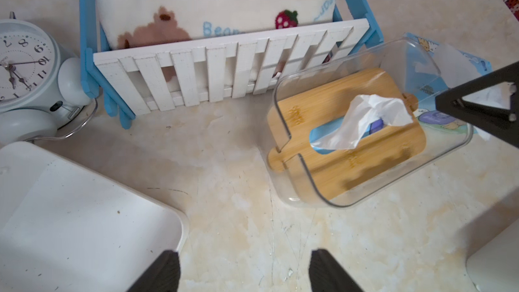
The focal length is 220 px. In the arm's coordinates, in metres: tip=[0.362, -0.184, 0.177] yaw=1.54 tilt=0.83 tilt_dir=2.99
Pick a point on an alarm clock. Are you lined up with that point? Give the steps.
Alarm clock: at (0, 66)
Going straight down, the gripper lands at: (223, 240)
Error right in the image ~ -0.242 m
Error up in the image ~ 0.162 m
Image right, in the arm's axes = (cos(yaw), sin(yaw)) = (cos(1.54), sin(1.54)) = (0.031, 1.000)
Image up, in the arm's axes = (-sin(yaw), cos(yaw)) = (-1.000, 0.031)
Move = error right * image right + error up * image up = -0.242 * (0.031, 1.000) + 0.162 * (-1.000, 0.031) = (-0.170, -0.237) m
Goal = tip + move = (0.362, -0.184) + (-0.170, -0.237) = (0.192, -0.421) m
Length of the move = sqrt((-0.170)**2 + (-0.237)**2) = 0.292 m
Lined up (within 0.02 m)? 0.292 >= 0.02, so no
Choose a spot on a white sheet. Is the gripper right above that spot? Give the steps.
White sheet: at (365, 117)
Going straight down, the gripper lands at: (223, 240)
Error right in the image ~ 0.135 m
Error up in the image ~ 0.111 m
Image right, in the arm's axes = (cos(yaw), sin(yaw)) = (cos(1.54), sin(1.54)) = (0.031, 1.000)
Image up, in the arm's axes = (-sin(yaw), cos(yaw)) = (-1.000, 0.031)
Move = error right * image right + error up * image up = 0.135 * (0.031, 1.000) + 0.111 * (-1.000, 0.031) = (-0.107, 0.138) m
Goal = tip + move = (0.362, -0.184) + (-0.107, 0.138) = (0.255, -0.046) m
Length of the move = sqrt((-0.107)**2 + 0.138**2) = 0.175 m
Lined up (within 0.02 m)? 0.175 >= 0.02, so no
